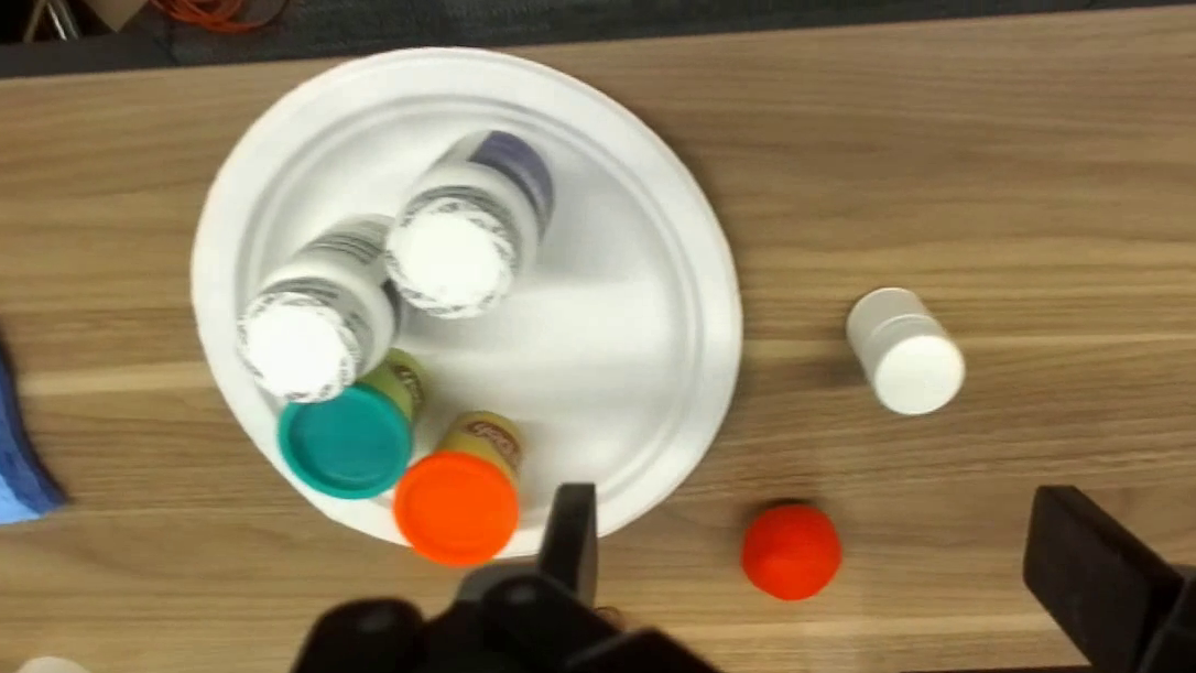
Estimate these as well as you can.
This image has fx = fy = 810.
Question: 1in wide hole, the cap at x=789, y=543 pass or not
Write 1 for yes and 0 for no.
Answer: 0

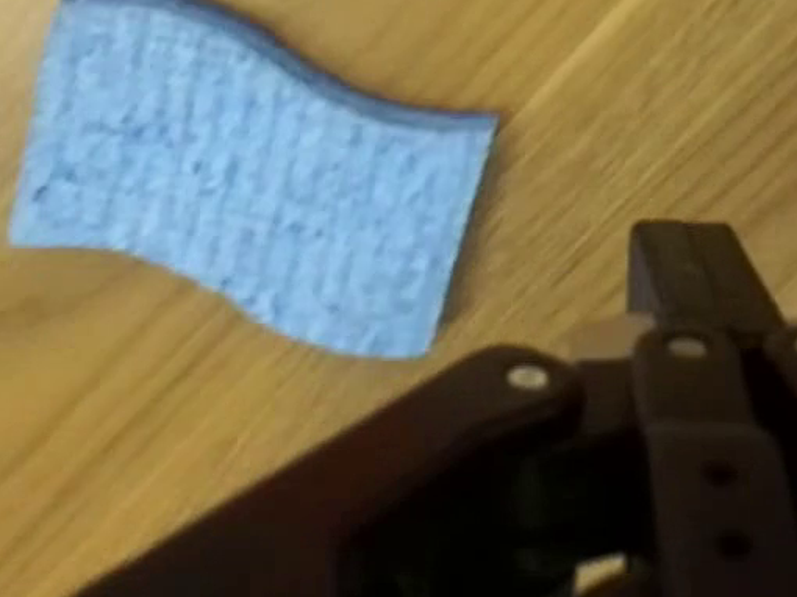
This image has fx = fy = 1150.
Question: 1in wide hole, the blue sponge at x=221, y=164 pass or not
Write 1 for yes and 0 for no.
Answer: 0

